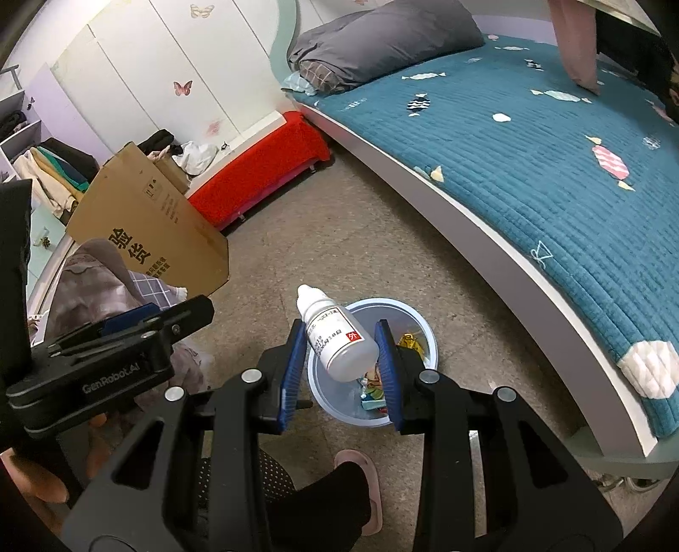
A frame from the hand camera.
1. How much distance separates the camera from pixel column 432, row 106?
It's roughly 0.559 metres from the lens.
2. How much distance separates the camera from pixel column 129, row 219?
It's roughly 0.840 metres from the lens.
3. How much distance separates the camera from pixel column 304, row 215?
It's roughly 1.257 metres from the lens.
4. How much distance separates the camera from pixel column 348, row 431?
It's roughly 0.615 metres from the lens.
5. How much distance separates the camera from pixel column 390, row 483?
It's roughly 0.484 metres from the lens.
